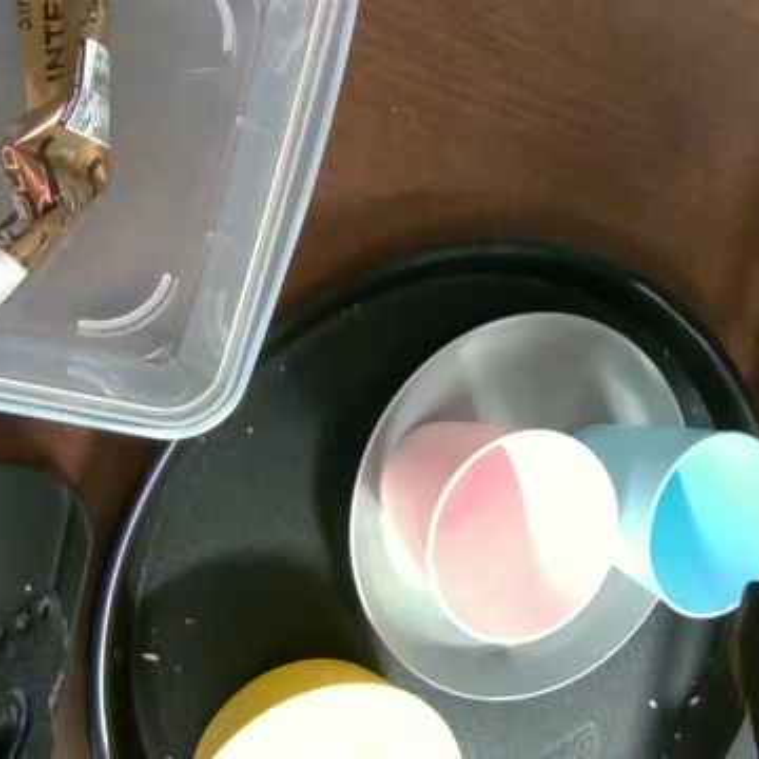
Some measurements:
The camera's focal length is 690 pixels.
Operator: what correction lines the end effector up with the yellow bowl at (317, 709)? horizontal and vertical
Answer in cm. A rough figure will do. Answer in a sentence.
Robot: In the plane normal to the approach direction, the tool must move to align with the yellow bowl by 3 cm to the left and 16 cm down.
Operator: How far to the left or right of where the gripper is pointing is the pink cup, in cm? A rough figure will do. Answer in a sentence.
Robot: The arm's lateral step to align the jaws with the pink cup is 5 cm to the right.
Operator: How far is the pink cup from where the picture was taken, in cm? A rough figure will do. Answer in a sentence.
Robot: The camera is separated from the pink cup by 26 cm.
